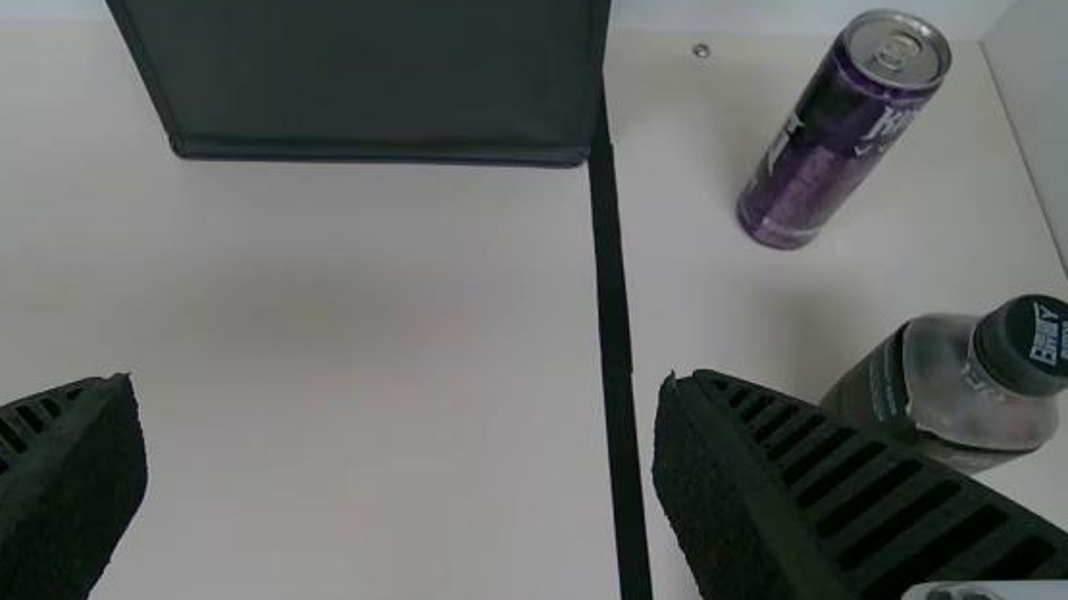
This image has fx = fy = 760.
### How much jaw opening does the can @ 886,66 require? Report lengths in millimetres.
54

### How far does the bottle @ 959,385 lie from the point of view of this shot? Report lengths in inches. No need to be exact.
13

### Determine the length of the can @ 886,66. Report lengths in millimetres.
156

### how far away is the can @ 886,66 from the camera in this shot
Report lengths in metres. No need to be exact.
0.38

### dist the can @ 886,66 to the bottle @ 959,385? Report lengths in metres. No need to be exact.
0.17

